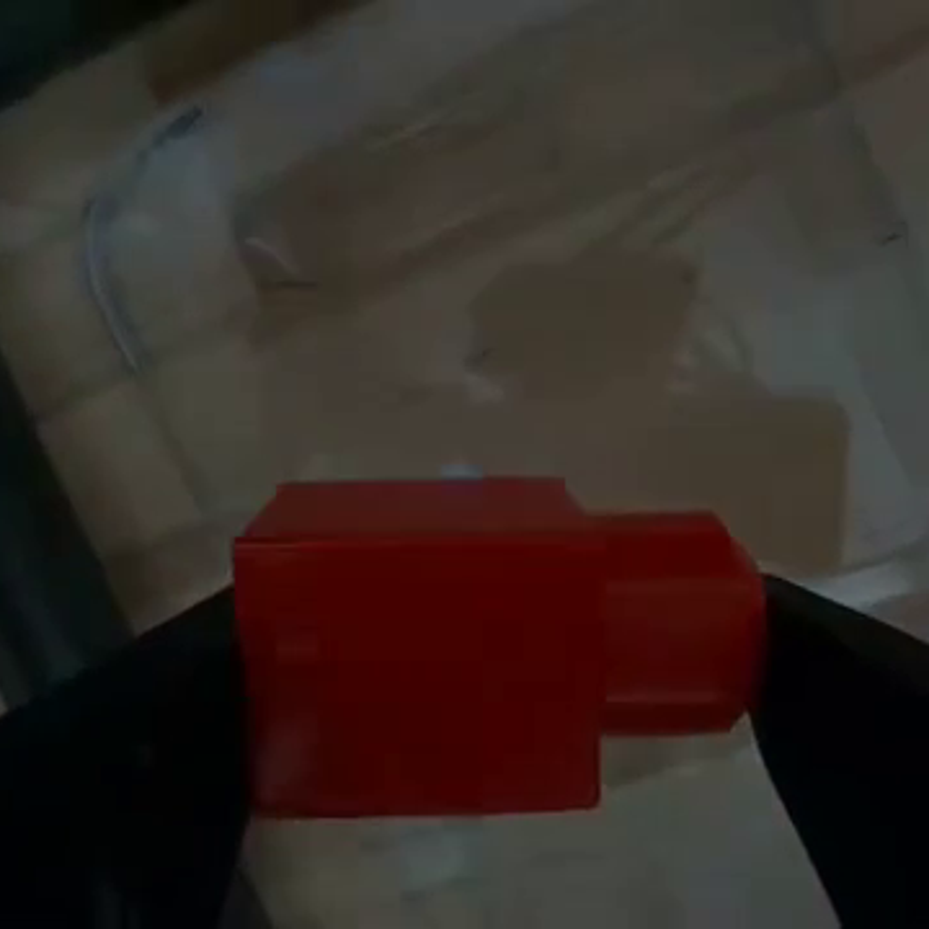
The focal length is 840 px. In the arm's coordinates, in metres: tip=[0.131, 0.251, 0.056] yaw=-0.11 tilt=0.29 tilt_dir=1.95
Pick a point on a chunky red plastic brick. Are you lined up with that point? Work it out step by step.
Chunky red plastic brick: at (494, 646)
Going straight down, the gripper lands at: (525, 618)
Error right in the picture ~ -0.002 m
Error up in the picture ~ 0.004 m
Picture right, in the arm's axes = (cos(yaw), sin(yaw)) = (cos(-0.11), sin(-0.11)) = (0.994, -0.110)
Picture up, in the arm's axes = (-sin(yaw), cos(yaw)) = (0.110, 0.994)
Move = error right * picture right + error up * picture up = -0.002 * (0.994, -0.110) + 0.004 * (0.110, 0.994) = (-0.002, 0.004) m
New position = tip + move = (0.131, 0.251) + (-0.002, 0.004) = (0.129, 0.255) m
Distance to move = sqrt((-0.002)**2 + 0.004**2) = 0.004 m
Lined up (within 0.02 m)? 0.004 < 0.02, so yes
